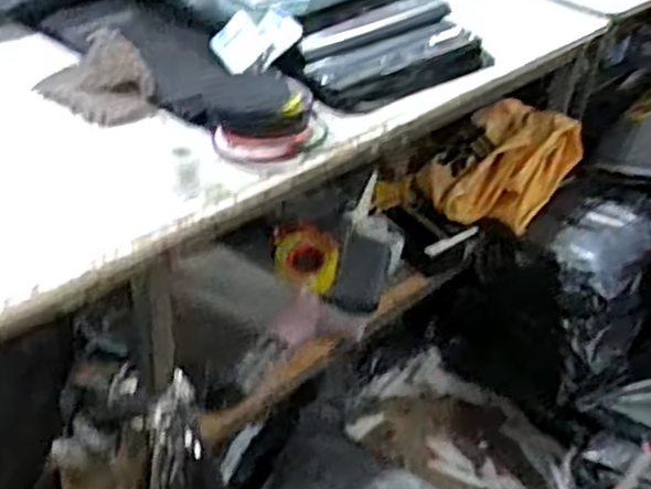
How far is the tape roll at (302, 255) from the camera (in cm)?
152.1
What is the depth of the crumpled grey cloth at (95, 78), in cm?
127.2
